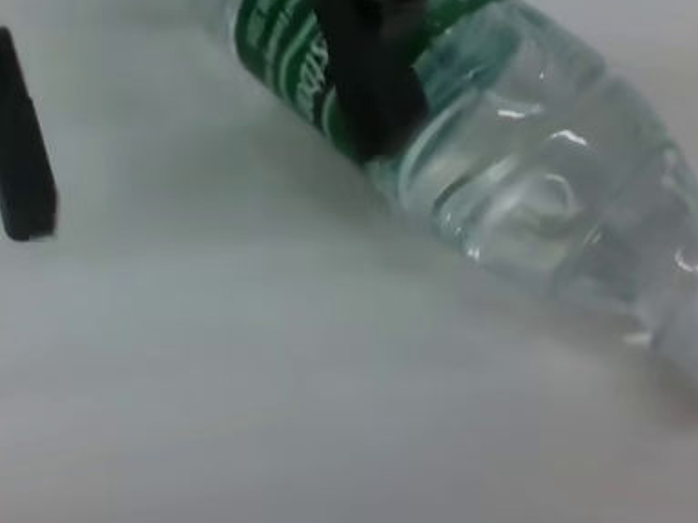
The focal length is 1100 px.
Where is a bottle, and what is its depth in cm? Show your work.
Location: (482, 137)
Opposite edges: (431, 228), (568, 33)
Apparent size = √((568 − 431)² + (228 − 33)²) = 238 px
Real size ≈ 5.7 cm
Depth = focal length × real size / apparent size = 1100 × 5.7 / 238 = 26.3 cm
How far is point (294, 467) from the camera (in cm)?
25.7
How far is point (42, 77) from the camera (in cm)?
33.6
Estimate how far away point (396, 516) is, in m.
0.249
